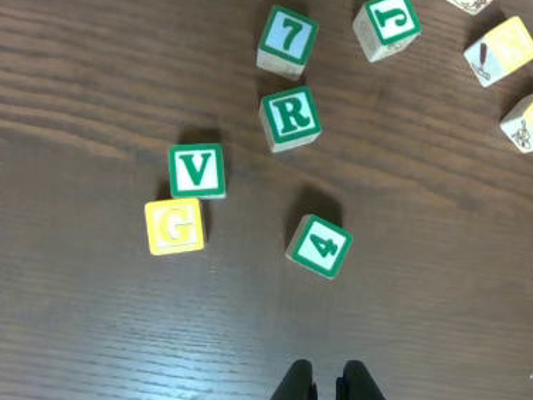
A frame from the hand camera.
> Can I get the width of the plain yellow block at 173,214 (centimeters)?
About 3.0 centimeters across.
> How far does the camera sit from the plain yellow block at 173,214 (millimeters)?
Looks like 263 millimeters.
